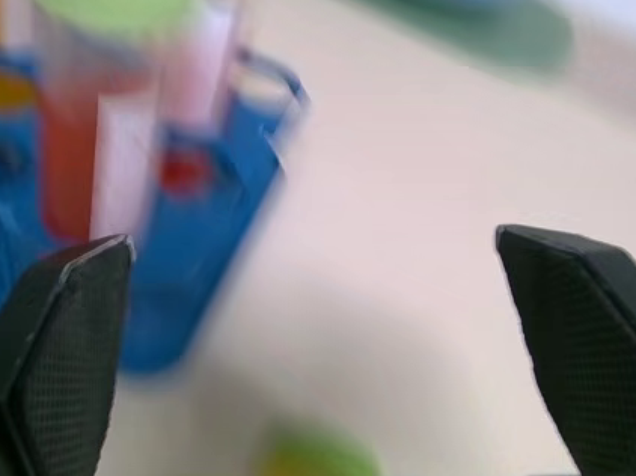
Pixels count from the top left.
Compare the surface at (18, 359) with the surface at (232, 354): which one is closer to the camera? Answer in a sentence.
Of the surface at (18, 359) and the surface at (232, 354), nearest the camera position is the surface at (18, 359).

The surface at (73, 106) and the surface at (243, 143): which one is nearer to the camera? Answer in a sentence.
Between the surface at (73, 106) and the surface at (243, 143), the one more in the foreground is the surface at (73, 106).

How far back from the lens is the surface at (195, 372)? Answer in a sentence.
The surface at (195, 372) has a depth from the camera of 18.0 centimetres.

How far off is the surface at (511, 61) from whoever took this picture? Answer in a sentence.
The range from the camera to the surface at (511, 61) is 41.8 centimetres.

